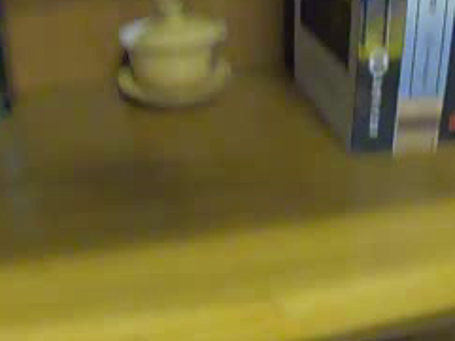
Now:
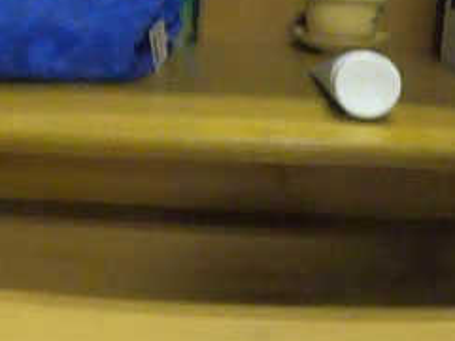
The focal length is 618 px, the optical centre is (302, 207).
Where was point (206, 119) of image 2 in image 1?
[27, 326]
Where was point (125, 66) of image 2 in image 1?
out of view
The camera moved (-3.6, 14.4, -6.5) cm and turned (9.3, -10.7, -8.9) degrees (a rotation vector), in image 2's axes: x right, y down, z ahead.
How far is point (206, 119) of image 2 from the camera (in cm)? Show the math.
Same point in image 1: (27, 326)
Lens distortion: too large to triangulate
Depth ≈ 33.2 cm
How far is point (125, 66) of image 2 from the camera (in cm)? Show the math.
Same point in image 1: out of view, so can't triangulate
Depth ≈ 39.5 cm
